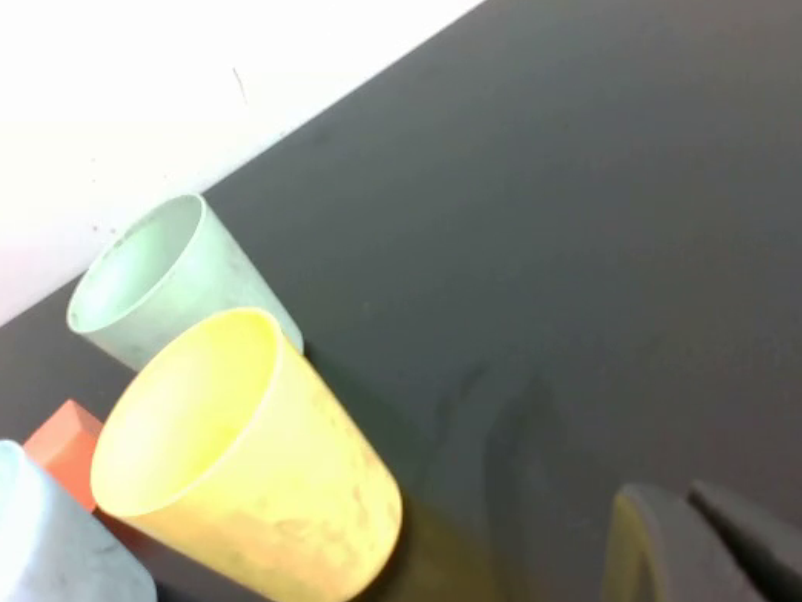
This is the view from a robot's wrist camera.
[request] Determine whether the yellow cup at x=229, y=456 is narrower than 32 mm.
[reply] no
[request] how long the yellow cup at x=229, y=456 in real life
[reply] The longest visible dimension of the yellow cup at x=229, y=456 is 102 mm.
